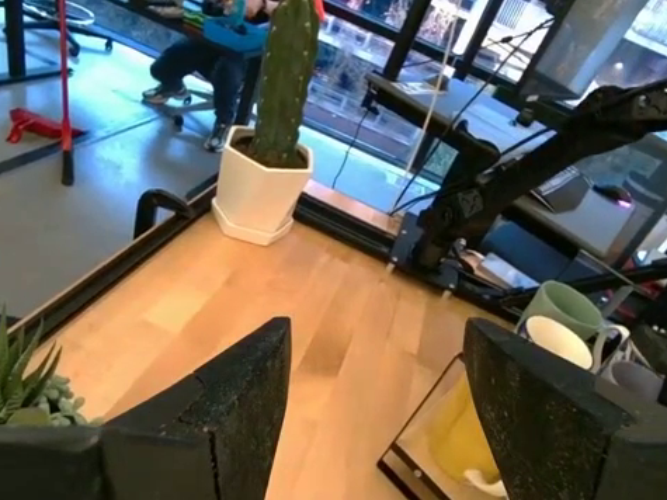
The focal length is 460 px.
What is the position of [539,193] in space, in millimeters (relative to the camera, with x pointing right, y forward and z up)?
(526, 1154, 145)

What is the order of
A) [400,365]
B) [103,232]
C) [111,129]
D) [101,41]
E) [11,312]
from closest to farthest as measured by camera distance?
[400,365] < [11,312] < [103,232] < [111,129] < [101,41]

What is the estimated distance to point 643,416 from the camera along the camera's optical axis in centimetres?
6.0

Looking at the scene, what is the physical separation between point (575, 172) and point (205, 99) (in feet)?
8.786

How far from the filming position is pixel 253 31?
1.985 metres

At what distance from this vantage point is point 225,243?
693 millimetres

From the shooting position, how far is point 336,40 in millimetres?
3400

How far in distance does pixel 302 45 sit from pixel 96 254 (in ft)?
4.955

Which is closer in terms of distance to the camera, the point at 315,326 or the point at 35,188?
the point at 315,326

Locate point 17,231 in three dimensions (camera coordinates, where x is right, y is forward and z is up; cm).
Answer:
(-120.8, 172.3, 7.2)

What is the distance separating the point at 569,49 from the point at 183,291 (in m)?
1.004

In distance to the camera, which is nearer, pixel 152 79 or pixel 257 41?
pixel 257 41

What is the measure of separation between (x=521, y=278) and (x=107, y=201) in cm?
182.9

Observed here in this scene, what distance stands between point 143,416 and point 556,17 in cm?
110.6

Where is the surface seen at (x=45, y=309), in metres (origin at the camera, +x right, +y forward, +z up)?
(-0.300, 0.470, -0.062)

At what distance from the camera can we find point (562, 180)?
1305 mm

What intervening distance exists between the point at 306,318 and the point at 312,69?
0.336 metres

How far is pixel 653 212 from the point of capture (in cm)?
201.3

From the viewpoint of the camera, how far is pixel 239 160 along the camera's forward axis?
0.638m

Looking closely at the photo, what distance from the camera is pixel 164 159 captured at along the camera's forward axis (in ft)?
8.305

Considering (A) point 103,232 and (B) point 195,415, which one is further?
(A) point 103,232

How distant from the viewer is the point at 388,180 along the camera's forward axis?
10.775 feet

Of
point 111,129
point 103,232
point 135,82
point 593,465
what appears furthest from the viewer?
point 135,82
